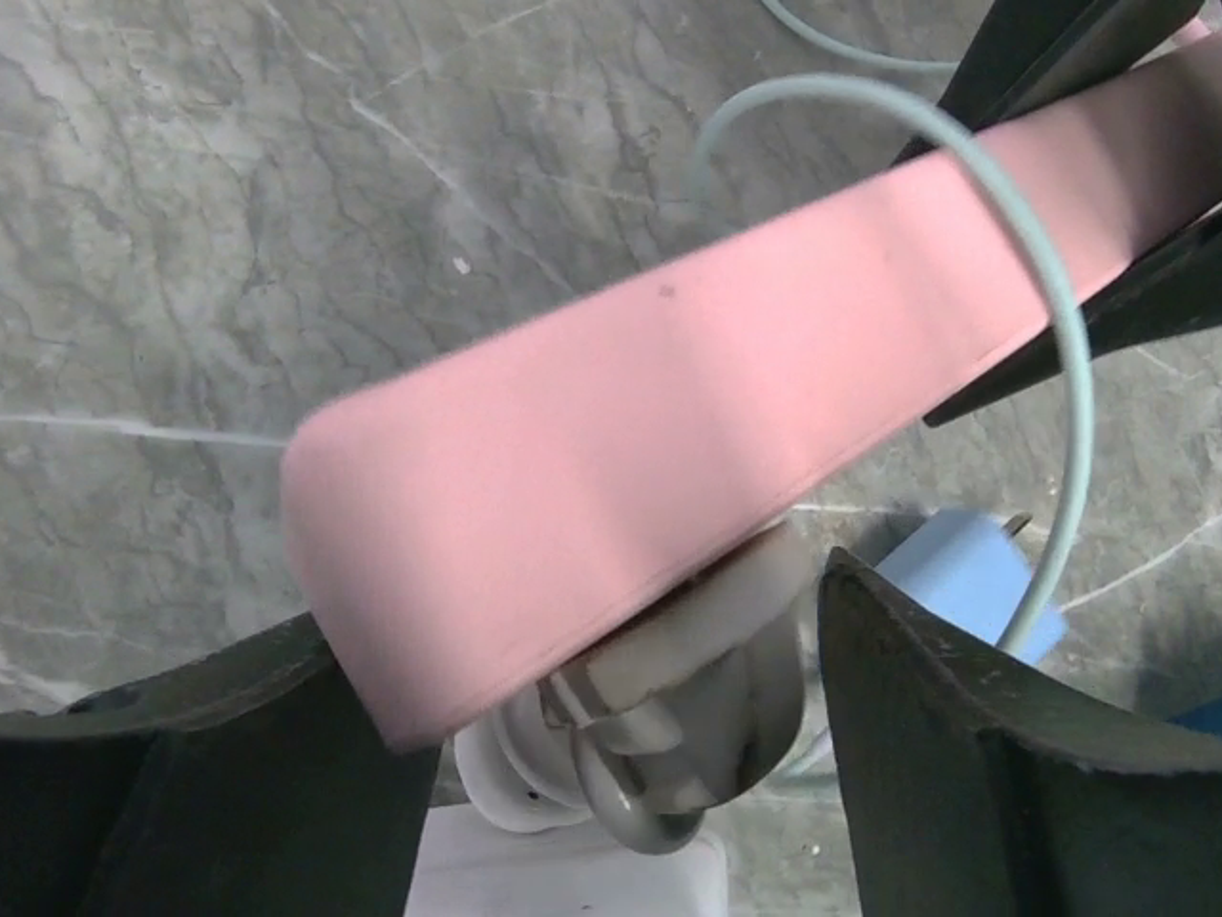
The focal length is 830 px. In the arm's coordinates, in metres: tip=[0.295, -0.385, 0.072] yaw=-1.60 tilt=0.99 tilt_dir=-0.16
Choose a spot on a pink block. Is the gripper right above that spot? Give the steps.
Pink block: pixel (520, 488)
Spot straight below the gripper: (643, 560)
Offset right in the image: about -0.024 m
Offset up in the image: about 0.008 m
Image right, in the arm's axes = (cos(yaw), sin(yaw)) = (cos(-1.60), sin(-1.60)) = (-0.029, -1.000)
Image up, in the arm's axes = (-sin(yaw), cos(yaw)) = (1.000, -0.029)
Move = offset right * image right + offset up * image up = -0.024 * (-0.029, -1.000) + 0.008 * (1.000, -0.029) = (0.009, 0.024) m
New position = tip + move = (0.295, -0.385) + (0.009, 0.024) = (0.304, -0.361) m
Distance to move = sqrt(0.009^2 + 0.024^2) = 0.026 m
Lined up (within 0.02 m)? 0.026 >= 0.02, so no
